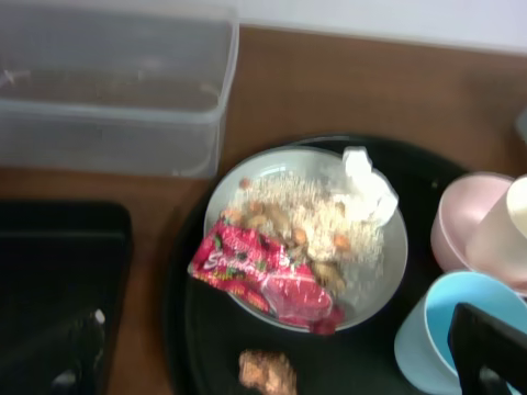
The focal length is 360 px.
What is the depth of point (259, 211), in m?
0.34
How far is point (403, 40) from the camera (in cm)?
57.2
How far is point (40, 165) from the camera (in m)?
0.36
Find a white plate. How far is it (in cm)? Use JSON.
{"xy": [304, 160], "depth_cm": 38.1}
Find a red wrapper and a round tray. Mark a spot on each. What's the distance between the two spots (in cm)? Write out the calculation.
Red wrapper: pixel (240, 262), depth ≈ 28.9 cm
Round tray: pixel (343, 362), depth ≈ 28.4 cm
Offset across the image ≈ 11.4 cm
Depth offset = 28.9 - 28.4 = 0.5 cm
Total distance = √(offset across the image² + depth offset²) = √(11.4² + 0.5²) = 11.4 cm
